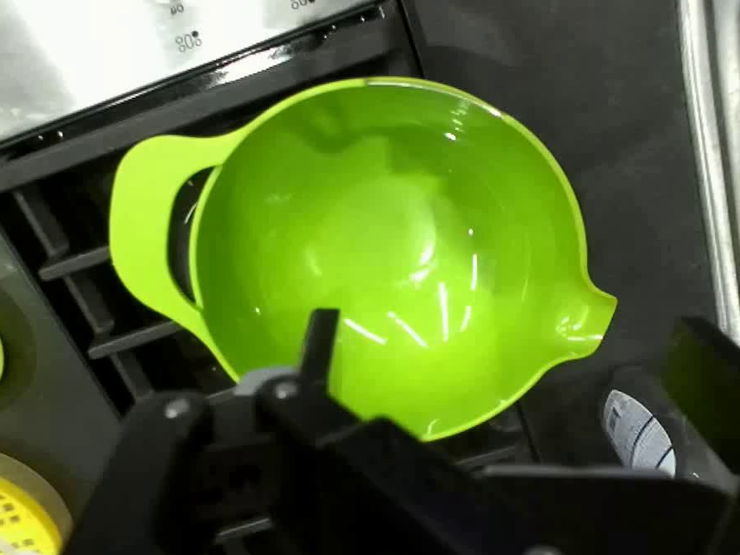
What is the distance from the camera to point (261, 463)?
115mm

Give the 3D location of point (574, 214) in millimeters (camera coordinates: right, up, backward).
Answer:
(92, 28, -270)

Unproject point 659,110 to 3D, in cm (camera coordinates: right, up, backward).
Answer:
(21.7, 12.6, -44.8)

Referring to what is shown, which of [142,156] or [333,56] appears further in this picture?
[333,56]

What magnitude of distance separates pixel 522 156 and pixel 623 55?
0.742ft

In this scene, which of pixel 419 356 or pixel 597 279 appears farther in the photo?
pixel 597 279

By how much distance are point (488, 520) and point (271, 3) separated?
34.1 cm

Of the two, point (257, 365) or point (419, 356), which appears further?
point (419, 356)

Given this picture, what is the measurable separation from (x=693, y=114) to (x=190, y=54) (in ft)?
1.172

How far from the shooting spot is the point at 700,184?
47.0 cm

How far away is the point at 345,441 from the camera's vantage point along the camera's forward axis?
0.305ft

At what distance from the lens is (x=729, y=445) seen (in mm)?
130

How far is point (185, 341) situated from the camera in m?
0.441

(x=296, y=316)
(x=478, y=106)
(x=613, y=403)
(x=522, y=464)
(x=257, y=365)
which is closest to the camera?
(x=478, y=106)

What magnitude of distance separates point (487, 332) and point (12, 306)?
301 millimetres

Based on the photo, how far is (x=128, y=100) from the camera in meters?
0.374

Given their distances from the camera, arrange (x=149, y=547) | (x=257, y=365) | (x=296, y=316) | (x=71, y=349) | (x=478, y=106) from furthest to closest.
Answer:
(x=71, y=349) > (x=296, y=316) > (x=257, y=365) > (x=478, y=106) > (x=149, y=547)

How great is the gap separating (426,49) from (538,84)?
3.40 inches

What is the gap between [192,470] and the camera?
99mm

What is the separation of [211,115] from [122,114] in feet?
0.193

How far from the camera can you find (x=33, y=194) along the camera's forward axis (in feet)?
1.271

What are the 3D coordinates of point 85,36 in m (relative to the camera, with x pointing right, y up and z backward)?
(-0.166, 0.141, -0.362)

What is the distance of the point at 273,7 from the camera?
0.351 m
